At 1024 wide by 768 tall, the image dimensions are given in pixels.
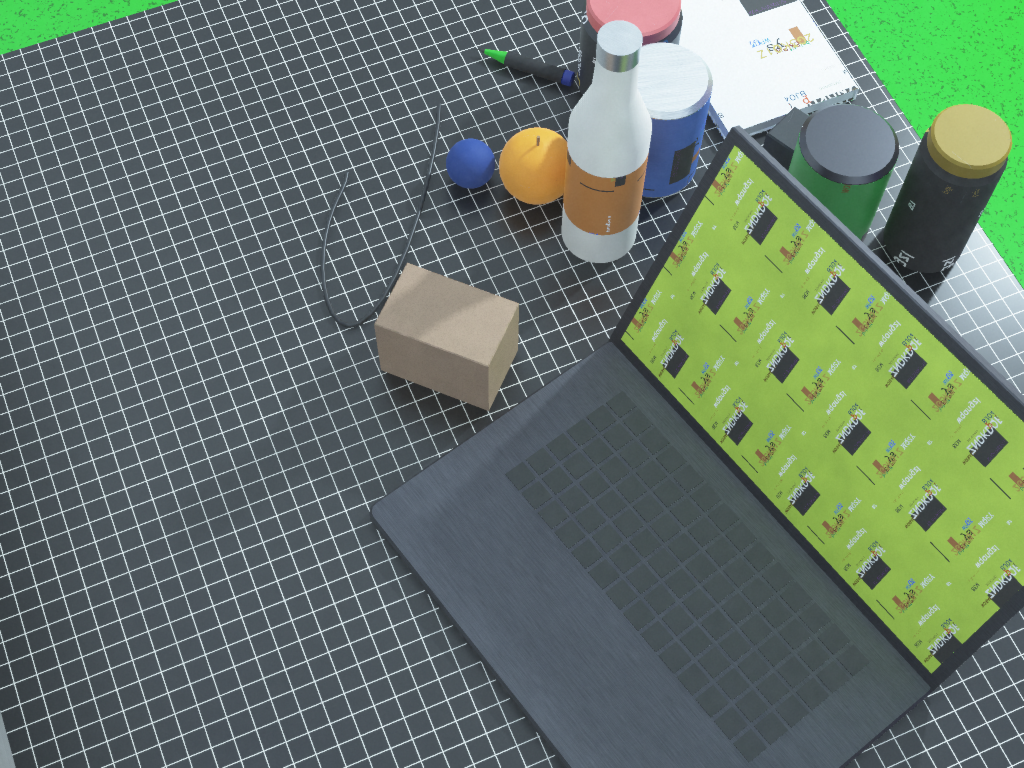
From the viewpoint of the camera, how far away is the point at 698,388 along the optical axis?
1058 millimetres

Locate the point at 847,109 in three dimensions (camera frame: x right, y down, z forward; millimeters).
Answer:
(251, -205, 1090)

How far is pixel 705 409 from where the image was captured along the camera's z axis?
1059mm

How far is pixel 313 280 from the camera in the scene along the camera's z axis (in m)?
1.15

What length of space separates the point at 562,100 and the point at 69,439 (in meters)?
0.49

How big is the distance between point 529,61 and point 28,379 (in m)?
0.48

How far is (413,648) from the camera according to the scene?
3.311 feet

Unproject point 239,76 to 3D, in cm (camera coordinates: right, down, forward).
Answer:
(-23.2, -26.2, 123.9)

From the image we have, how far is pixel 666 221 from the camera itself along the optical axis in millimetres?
1175

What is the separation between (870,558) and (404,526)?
1.064 feet

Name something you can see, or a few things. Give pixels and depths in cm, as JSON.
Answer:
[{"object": "can", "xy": [673, 114], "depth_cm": 108.9}]

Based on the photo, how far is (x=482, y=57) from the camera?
125.1 centimetres

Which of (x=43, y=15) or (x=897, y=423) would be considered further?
(x=43, y=15)

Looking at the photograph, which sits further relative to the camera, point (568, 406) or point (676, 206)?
point (676, 206)

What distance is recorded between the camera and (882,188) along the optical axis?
1088 mm

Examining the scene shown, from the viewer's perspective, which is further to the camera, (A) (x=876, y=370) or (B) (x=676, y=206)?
(B) (x=676, y=206)

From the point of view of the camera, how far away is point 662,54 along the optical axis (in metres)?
1.11

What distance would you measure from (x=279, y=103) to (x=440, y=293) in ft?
0.92
